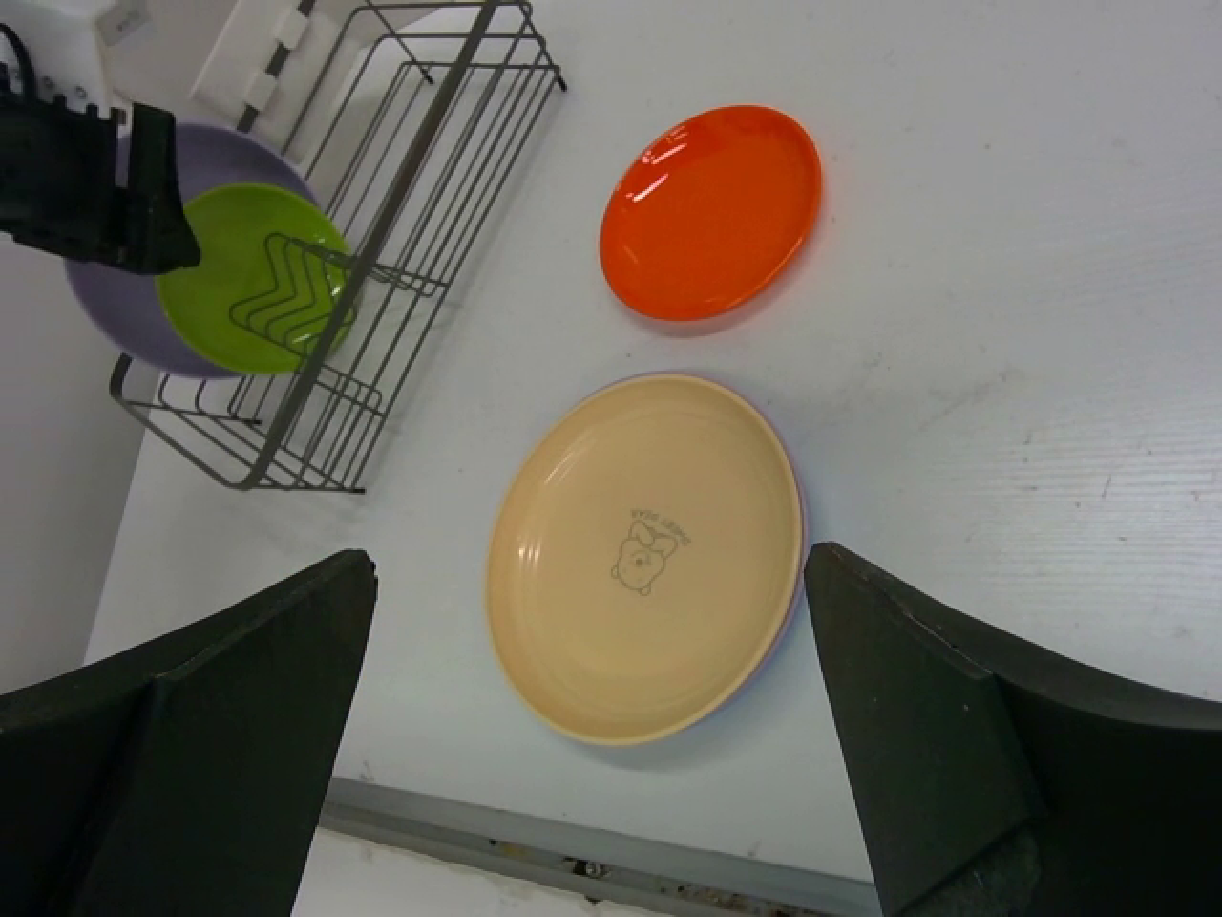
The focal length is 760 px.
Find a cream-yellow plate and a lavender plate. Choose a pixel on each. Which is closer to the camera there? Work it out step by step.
Cream-yellow plate: at (646, 549), depth ≈ 41.7 cm
Lavender plate: at (121, 300), depth ≈ 57.0 cm
Comparison: 41.7 < 57.0
Answer: cream-yellow plate
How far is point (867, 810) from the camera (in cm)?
11.6
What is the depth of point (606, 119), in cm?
56.2
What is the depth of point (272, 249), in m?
0.604
